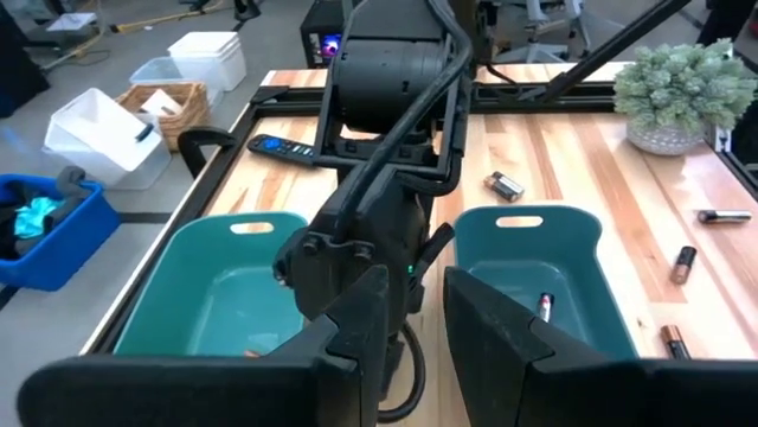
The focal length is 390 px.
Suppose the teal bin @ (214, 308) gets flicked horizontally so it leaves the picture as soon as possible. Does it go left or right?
left
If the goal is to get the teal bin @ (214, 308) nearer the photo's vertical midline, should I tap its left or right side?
left
